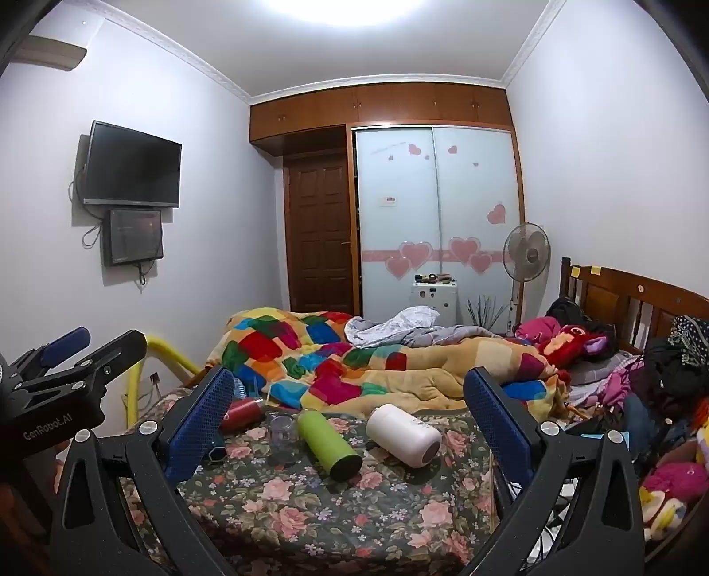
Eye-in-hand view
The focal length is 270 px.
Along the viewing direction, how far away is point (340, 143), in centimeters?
265.6

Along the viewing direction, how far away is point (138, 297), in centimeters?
124.4

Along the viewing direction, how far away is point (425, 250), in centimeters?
229.3

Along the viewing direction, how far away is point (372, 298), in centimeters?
247.2

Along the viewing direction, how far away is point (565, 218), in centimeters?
134.2

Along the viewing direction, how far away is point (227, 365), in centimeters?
99.6

